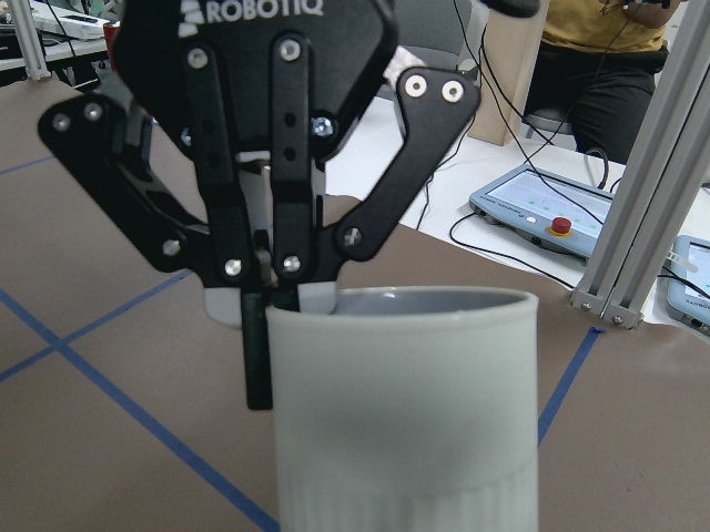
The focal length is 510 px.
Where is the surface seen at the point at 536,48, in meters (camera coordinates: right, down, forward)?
(0.397, -0.477, 1.130)

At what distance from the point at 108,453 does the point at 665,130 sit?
0.521m

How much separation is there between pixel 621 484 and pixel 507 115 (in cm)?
93.4

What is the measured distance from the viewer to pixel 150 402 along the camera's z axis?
43.4cm

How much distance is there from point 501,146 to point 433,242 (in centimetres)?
63.5

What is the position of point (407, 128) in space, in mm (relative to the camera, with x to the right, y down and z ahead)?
(15, -39, 146)

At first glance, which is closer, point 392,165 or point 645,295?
point 392,165

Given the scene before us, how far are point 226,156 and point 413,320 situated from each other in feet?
0.236

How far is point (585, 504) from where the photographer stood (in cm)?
37.7

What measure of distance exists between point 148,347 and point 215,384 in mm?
84

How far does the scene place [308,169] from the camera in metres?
0.147

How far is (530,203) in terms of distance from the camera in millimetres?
909

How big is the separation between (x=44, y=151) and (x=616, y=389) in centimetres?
87.4

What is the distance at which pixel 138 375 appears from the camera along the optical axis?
45.7 centimetres

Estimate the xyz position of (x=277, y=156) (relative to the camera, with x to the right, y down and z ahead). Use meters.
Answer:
(-0.022, -0.031, 0.146)

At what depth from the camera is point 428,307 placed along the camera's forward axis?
0.195m

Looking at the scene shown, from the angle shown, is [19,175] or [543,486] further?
[19,175]

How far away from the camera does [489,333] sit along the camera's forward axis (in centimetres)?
13.4

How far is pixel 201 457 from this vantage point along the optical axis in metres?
0.394

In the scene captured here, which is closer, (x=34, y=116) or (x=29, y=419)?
(x=29, y=419)

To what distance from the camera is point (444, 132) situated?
146mm

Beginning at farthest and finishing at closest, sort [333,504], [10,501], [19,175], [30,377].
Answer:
1. [19,175]
2. [30,377]
3. [10,501]
4. [333,504]

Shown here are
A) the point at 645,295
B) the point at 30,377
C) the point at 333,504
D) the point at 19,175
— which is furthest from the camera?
the point at 19,175
